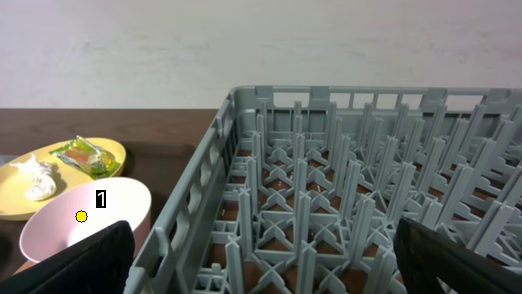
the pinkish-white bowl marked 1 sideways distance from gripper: Left 8.2 inches
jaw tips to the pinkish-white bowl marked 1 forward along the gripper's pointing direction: 6.7 inches
